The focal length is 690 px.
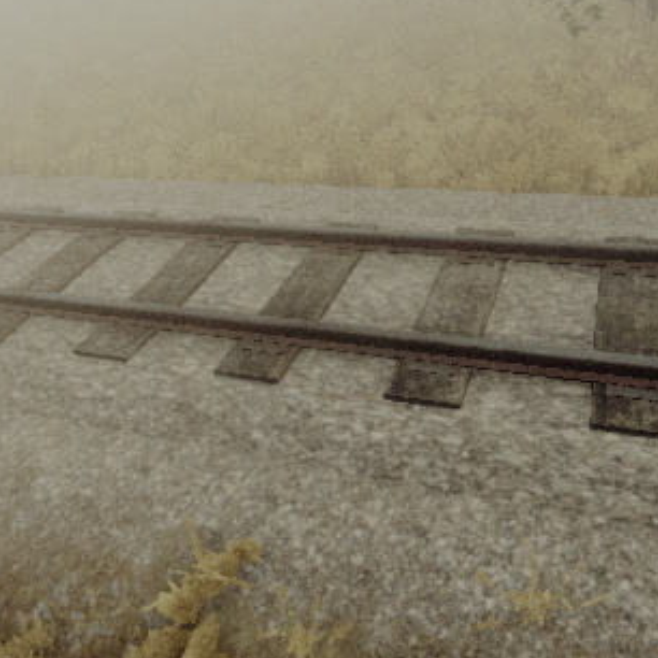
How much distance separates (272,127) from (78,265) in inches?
193

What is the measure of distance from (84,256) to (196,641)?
4652 mm

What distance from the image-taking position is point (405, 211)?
7.68 metres

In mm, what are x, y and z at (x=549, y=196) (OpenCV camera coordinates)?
(2490, -1512, 7526)

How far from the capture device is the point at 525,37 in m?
14.2

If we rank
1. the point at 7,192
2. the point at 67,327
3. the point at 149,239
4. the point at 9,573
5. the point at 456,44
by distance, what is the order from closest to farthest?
1. the point at 9,573
2. the point at 67,327
3. the point at 149,239
4. the point at 7,192
5. the point at 456,44

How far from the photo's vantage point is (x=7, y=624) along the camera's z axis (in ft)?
15.2

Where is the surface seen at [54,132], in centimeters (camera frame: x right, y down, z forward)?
(-493, -360, 1228)

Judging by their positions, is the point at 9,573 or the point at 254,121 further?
the point at 254,121

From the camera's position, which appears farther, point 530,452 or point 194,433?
point 194,433

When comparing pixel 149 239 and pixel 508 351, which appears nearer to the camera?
pixel 508 351

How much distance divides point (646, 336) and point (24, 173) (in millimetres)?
10195

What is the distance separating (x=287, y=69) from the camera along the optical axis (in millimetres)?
14299

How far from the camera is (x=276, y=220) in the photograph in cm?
763

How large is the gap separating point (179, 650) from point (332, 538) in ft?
3.34

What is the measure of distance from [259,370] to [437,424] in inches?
57.8

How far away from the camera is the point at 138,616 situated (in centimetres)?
436

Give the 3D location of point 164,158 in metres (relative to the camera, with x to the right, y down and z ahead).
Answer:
(-2.56, -2.72, 10.63)

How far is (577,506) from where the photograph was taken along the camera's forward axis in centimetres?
420

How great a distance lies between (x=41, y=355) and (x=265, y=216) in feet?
9.34

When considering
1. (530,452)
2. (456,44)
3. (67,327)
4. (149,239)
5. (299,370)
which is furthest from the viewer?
(456,44)

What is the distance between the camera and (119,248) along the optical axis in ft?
25.0

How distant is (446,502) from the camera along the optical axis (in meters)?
4.41
